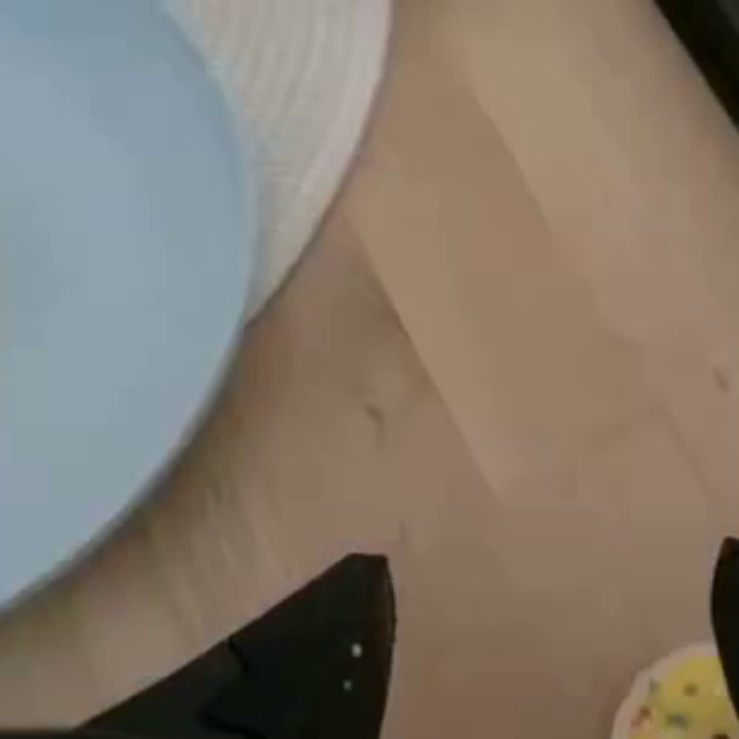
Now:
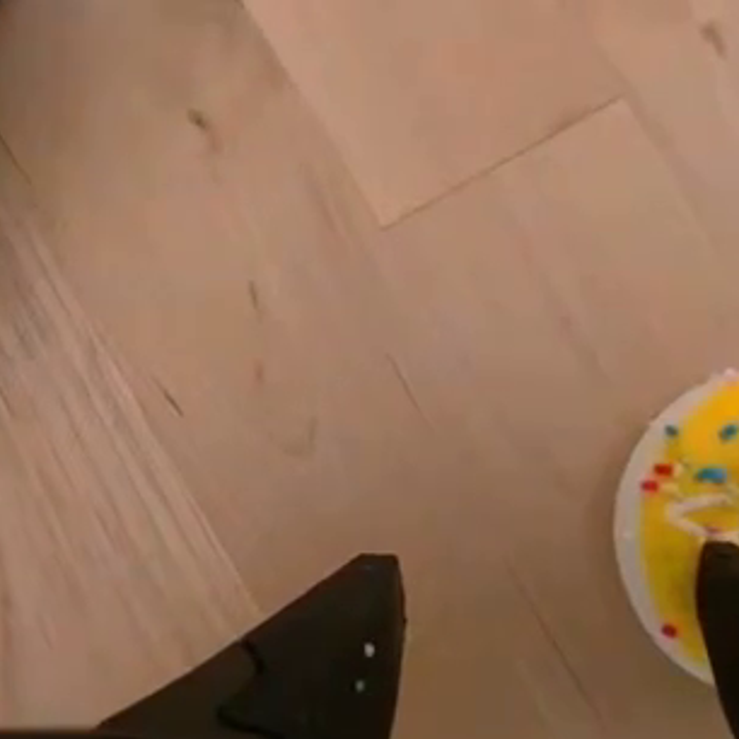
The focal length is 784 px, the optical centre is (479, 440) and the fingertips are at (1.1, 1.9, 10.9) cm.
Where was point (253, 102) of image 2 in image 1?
[411, 403]
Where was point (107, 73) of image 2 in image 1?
[313, 380]
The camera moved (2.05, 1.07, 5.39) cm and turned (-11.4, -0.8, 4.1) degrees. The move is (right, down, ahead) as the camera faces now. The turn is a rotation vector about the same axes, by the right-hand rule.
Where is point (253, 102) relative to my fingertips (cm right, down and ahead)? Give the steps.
Match in image 1: (411, 403)
Lens distortion: small
With the camera's turn undone = (411, 403) rotated by (11.4, 0.8, -4.1) degrees = (412, 248)
Shift in x = 412 - 253 = 159 px
Pixels from centre = 412 - 479 = -67 px
Depth = (focal length * move right - pixels from centre * move ahead) / shift = (784 * 2.05 - (-67) * 5.39) / 159 = (1607.2 - (-361.13)) / 159 = 1968.33 / 159 = 12.4 cm
Right of the camera = (x - centre x) * depth / focal length = (253 - 479) * 12.4 / 784 = -3.6 cm
Down from the camera = (y - centre y) * depth / focal length = (102 - 440) * 12.4 / 784 = -5.3 cm
Offset = (right, down, depth) - fingertips = (-3.6, -5.3, 12.4) - (1.1, 1.9, 10.9) = (-4.7, -7.2, 1.5) cm
If I closed now, would that point be between the fingertips? no
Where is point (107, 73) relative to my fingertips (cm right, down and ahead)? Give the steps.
Match in image 1: (313, 380)
Lens distortion: small
With the camera's turn undone = (313, 380) rotated by (11.4, 0.8, -4.1) degrees = (309, 231)
Shift in x = 309 - 107 = 202 px
Pixels from centre = 309 - 479 = -170 px
Depth = (focal length * move right - pixels from centre * move ahead) / shift = (784 * 2.05 - (-170) * 5.39) / 202 = (1607.2 - (-916.3)) / 202 = 2523.5 / 202 = 12.5 cm
Right of the camera = (x - centre x) * depth / focal length = (107 - 479) * 12.5 / 784 = -5.9 cm
Down from the camera = (y - centre y) * depth / focal length = (73 - 440) * 12.5 / 784 = -5.9 cm
Offset = (right, down, depth) - fingertips = (-5.9, -5.9, 12.5) - (1.1, 1.9, 10.9) = (-7.0, -7.8, 1.6) cm
If I closed now, would that point be between the fingertips? no
